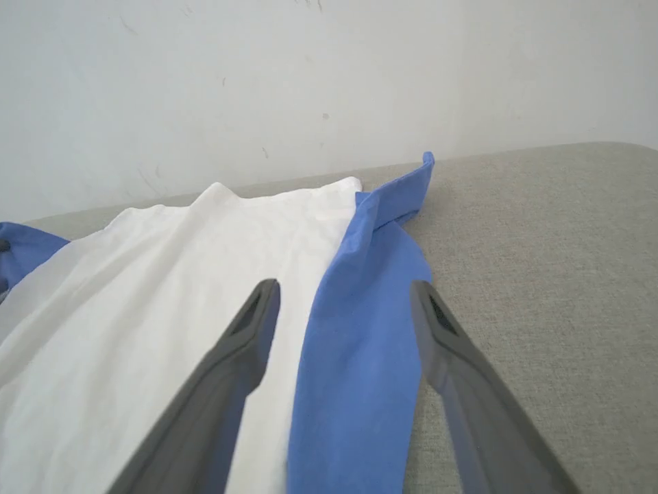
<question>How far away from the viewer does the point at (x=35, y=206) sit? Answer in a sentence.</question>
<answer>The estimated depth of the point at (x=35, y=206) from the camera is 0.786 metres.</answer>
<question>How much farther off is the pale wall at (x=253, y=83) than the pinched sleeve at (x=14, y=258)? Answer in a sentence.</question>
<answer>The depth of the pale wall at (x=253, y=83) exceeds that of the pinched sleeve at (x=14, y=258) by 0.195 metres.</answer>
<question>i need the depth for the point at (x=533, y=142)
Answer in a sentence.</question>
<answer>The image puts the point at (x=533, y=142) at a depth of 0.565 metres.</answer>
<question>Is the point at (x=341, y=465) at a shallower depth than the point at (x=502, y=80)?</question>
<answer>yes</answer>
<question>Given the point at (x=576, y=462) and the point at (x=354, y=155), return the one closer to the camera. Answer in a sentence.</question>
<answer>Comparing the point at (x=576, y=462) with the point at (x=354, y=155), the nearer to the camera is the point at (x=576, y=462).</answer>
